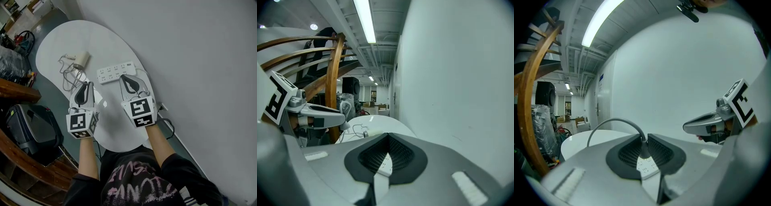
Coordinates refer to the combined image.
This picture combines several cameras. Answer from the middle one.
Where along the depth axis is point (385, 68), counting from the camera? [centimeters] 259cm
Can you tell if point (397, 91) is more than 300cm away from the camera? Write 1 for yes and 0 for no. 0
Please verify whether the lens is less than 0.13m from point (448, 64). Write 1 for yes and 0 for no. 0
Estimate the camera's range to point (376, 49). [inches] 60in
